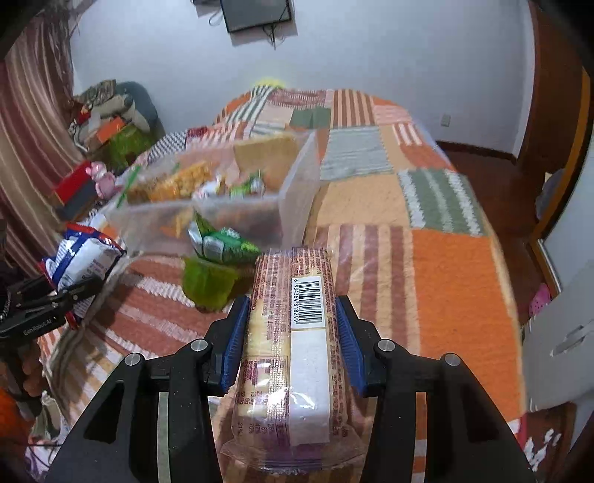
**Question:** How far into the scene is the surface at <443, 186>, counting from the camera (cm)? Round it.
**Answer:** Roughly 23 cm.

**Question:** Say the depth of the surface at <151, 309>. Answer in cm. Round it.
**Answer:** Roughly 19 cm.

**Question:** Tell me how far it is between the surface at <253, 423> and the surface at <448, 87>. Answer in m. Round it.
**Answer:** Roughly 1.90 m.

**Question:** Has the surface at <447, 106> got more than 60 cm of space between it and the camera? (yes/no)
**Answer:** Yes.

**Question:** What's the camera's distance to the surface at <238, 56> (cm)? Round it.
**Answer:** Roughly 108 cm.

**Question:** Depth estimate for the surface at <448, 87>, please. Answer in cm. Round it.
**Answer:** Roughly 102 cm.

